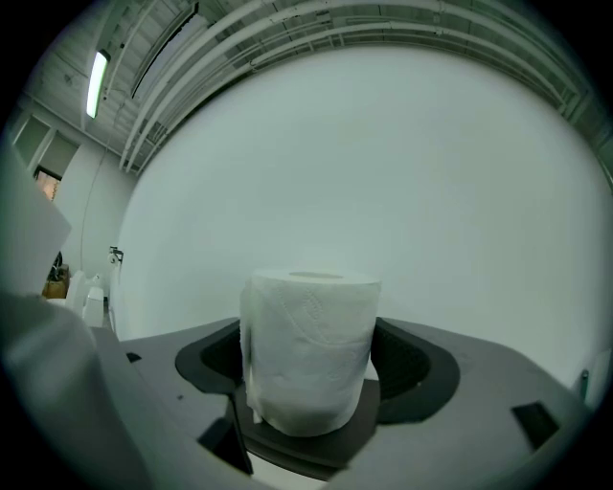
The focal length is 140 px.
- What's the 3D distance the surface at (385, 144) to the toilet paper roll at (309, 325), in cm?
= 26.2
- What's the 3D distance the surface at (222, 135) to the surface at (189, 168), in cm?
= 14.6
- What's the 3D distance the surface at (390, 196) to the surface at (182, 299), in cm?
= 40.1
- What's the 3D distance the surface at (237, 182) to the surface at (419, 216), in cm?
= 30.6
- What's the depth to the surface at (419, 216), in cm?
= 14.6
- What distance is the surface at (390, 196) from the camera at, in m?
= 0.163
